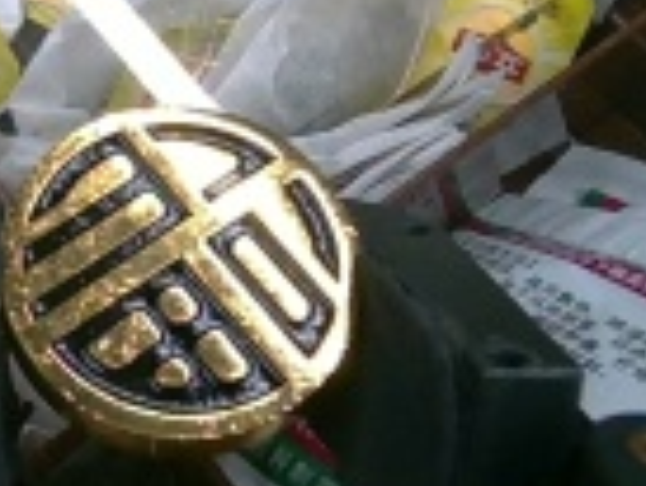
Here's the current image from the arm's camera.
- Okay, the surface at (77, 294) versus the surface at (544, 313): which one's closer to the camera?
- the surface at (77, 294)
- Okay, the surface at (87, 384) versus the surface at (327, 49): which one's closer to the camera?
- the surface at (87, 384)
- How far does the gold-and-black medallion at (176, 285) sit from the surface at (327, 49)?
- 7.9 centimeters
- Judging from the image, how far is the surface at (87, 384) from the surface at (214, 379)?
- 1.0 centimeters
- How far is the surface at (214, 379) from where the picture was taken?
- 8.4 centimeters
